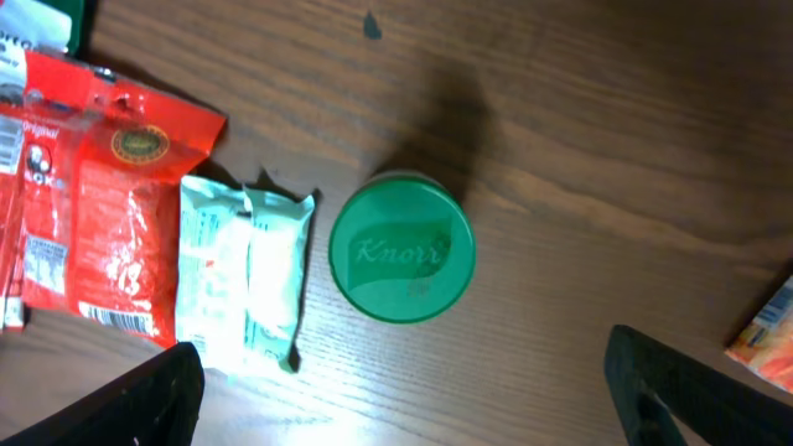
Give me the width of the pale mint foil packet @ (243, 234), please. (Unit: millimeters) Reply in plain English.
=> In reality, the pale mint foil packet @ (243, 234) is 72 mm wide.
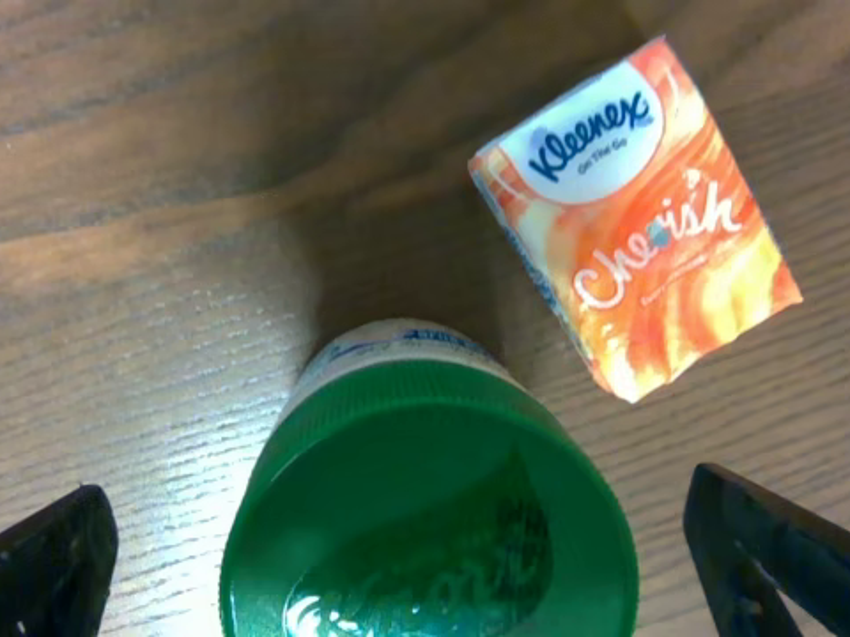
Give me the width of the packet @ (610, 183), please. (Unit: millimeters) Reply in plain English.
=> In reality, the packet @ (610, 183) is 53 mm wide.
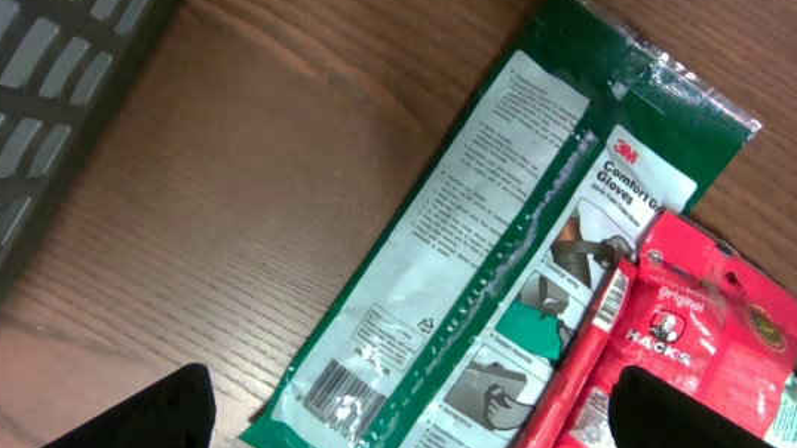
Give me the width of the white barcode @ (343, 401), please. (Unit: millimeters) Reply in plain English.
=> In reality, the white barcode @ (343, 401) is 37 mm wide.
